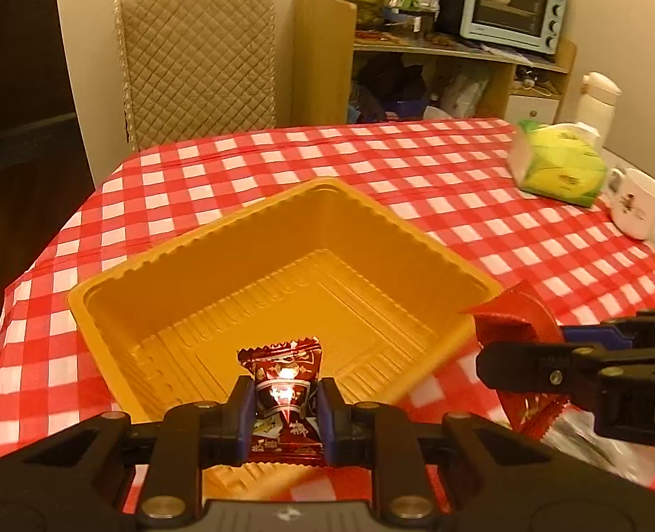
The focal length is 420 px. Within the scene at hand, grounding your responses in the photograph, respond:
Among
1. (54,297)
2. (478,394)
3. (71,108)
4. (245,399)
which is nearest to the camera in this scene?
(245,399)

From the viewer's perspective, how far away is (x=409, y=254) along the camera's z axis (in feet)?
1.205

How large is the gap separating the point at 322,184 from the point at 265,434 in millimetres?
307

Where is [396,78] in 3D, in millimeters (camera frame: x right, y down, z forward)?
(242, -632, 1325)

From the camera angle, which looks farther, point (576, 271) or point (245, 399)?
point (576, 271)

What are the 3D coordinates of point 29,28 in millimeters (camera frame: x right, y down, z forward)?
(-1841, -1560, 1876)

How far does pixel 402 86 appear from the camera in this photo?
1340mm

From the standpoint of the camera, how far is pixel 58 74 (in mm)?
2154

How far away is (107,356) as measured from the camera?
0.788ft

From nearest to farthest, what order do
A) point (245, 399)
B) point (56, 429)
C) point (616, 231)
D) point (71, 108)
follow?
point (245, 399) < point (56, 429) < point (616, 231) < point (71, 108)

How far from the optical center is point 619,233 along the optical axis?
54.0 centimetres

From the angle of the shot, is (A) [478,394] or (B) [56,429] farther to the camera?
(A) [478,394]

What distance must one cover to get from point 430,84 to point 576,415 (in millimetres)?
1425

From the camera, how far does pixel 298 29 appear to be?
47.21 inches

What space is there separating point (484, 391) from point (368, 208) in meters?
0.192

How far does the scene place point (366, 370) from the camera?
329mm

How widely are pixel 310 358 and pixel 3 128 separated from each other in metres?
3.237

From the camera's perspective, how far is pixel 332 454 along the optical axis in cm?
9.7

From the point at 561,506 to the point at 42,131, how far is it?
3058 mm

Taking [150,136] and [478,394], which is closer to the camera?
[478,394]

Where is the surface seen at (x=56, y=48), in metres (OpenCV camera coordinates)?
(-1.686, -1.429, 2.031)

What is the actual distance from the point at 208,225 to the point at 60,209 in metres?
1.732

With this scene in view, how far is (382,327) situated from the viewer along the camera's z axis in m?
0.364
